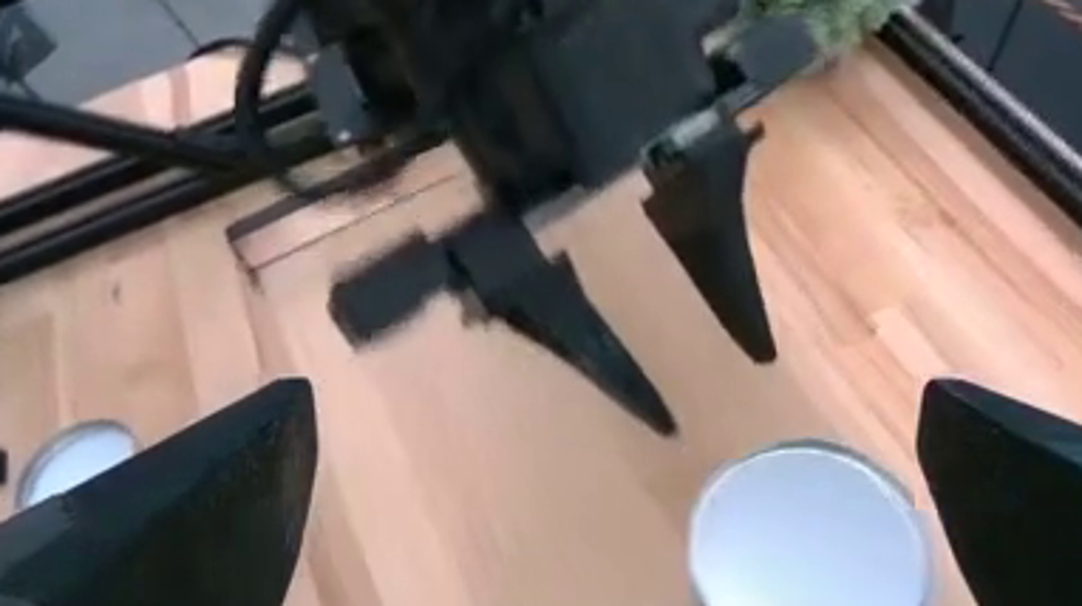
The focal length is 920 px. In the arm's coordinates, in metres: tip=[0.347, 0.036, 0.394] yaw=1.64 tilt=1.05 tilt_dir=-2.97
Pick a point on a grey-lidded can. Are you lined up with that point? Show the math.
Grey-lidded can: pixel (808, 530)
Where the gripper would land if lowered straight down: below the image
Gap right in the image ≈ 0.035 m
Gap up in the image ≈ 0.048 m
Image right, in the arm's axes = (cos(yaw), sin(yaw)) = (cos(1.64), sin(1.64)) = (-0.069, 0.998)
Image up, in the arm's axes = (-sin(yaw), cos(yaw)) = (-0.998, -0.069)
Move = gap right · image right + gap up · image up = 0.035 · (-0.069, 0.998) + 0.048 · (-0.998, -0.069) = (-0.050, 0.032) m
Goal = tip + move = (0.347, 0.036) + (-0.050, 0.032) = (0.297, 0.068) m
Distance to move = √((-0.050)² + 0.032²) = 0.059 m
Lined up (within 0.02 m)? 0.059 ≥ 0.02, so no
